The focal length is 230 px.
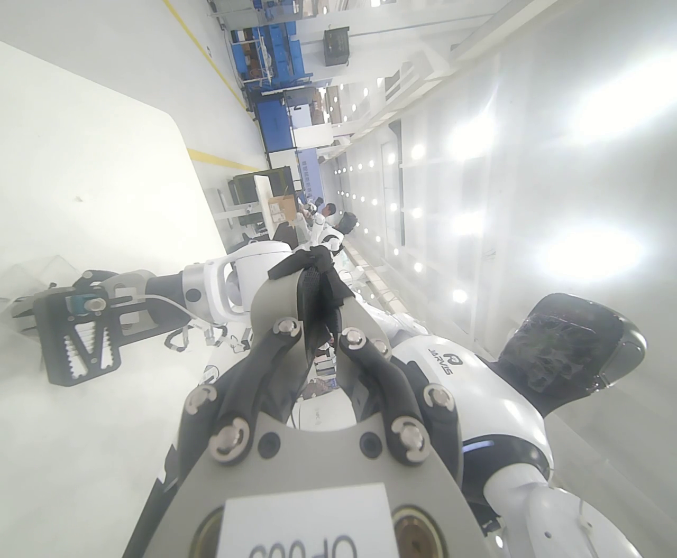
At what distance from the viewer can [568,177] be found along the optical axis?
3.27 m

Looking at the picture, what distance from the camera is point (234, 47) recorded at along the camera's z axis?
4226mm

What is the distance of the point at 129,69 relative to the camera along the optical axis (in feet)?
5.12

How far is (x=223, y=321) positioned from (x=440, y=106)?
20.676ft

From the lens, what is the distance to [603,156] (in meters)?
2.96

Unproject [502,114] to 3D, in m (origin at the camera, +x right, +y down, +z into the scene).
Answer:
(2.890, -2.661, 3.857)

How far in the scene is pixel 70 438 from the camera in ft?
0.89

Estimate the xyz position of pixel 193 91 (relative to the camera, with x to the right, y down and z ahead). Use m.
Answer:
(-1.405, -1.980, 2.511)

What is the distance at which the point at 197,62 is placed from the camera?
274.6 centimetres

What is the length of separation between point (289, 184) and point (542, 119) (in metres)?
3.79

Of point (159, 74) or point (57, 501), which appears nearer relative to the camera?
point (57, 501)

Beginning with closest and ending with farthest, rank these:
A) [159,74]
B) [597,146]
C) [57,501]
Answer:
[57,501] → [159,74] → [597,146]

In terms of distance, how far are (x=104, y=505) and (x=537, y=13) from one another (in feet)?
19.77

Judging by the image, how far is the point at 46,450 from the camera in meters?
0.25

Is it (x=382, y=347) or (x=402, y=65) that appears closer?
(x=382, y=347)

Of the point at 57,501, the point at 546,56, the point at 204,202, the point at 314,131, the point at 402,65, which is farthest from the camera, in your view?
the point at 314,131

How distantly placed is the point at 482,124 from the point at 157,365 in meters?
5.62

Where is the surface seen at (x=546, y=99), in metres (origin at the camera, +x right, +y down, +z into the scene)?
(3.139, -2.535, 3.346)

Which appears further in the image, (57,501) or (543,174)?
(543,174)

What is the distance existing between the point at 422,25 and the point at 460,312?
5440mm

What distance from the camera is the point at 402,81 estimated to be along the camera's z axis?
5.03m

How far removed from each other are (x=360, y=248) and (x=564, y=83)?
16.305ft

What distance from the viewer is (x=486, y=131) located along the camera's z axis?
410.7 centimetres
